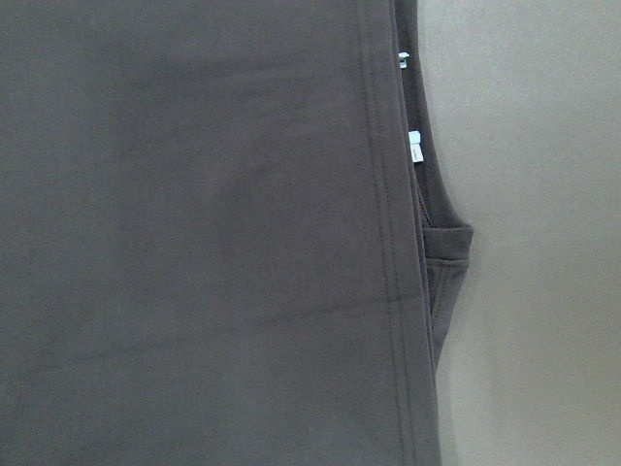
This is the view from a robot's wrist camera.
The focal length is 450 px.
- what is distance of the spot at pixel (562, 366) to the camera
[metres] Answer in JSON.
- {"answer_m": 0.252}
- Tell me the distance from the viewpoint to the spot at pixel (200, 450). [metres] Answer in JSON.
- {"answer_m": 0.275}
- How far are the spot at pixel (383, 127) and the spot at pixel (491, 413) from each other, in metres? Answer in JSON.
- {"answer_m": 0.177}
